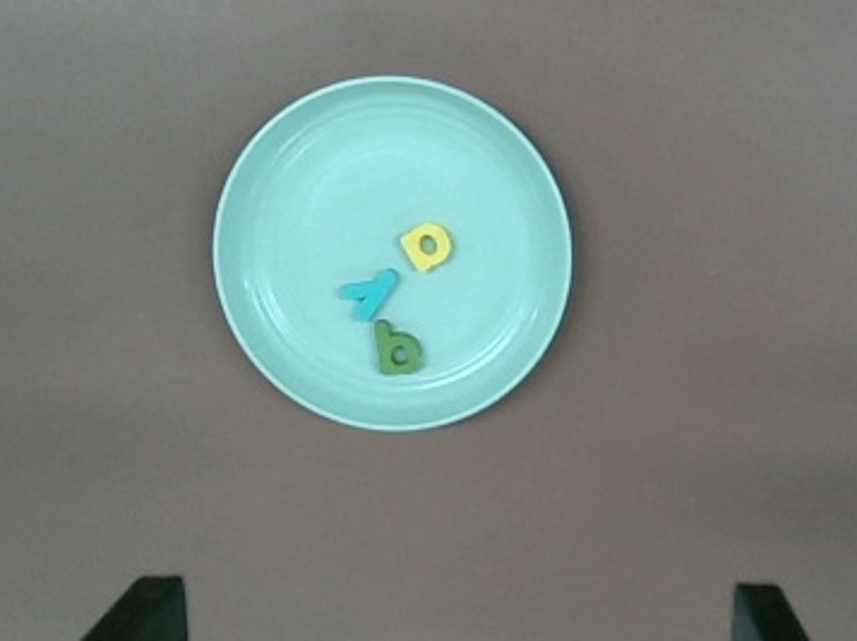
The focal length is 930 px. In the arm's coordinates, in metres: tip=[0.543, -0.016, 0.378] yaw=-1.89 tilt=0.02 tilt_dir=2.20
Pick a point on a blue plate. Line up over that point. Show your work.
Blue plate: at (370, 159)
Going straight down, the gripper lands at: (511, 283)
Error right in the image ≈ -0.078 m
Error up in the image ≈ 0.071 m
Image right, in the arm's axes = (cos(yaw), sin(yaw)) = (cos(-1.89), sin(-1.89)) = (-0.314, -0.949)
Image up, in the arm's axes = (-sin(yaw), cos(yaw)) = (0.949, -0.314)
Move = error right · image right + error up · image up = -0.078 · (-0.314, -0.949) + 0.071 · (0.949, -0.314) = (0.092, 0.052) m
Target = tip + move = (0.543, -0.016) + (0.092, 0.052) = (0.635, 0.036) m
Distance to move = √(0.092² + 0.052²) = 0.106 m
Already lined up (within 0.02 m)? 0.106 ≥ 0.02, so no
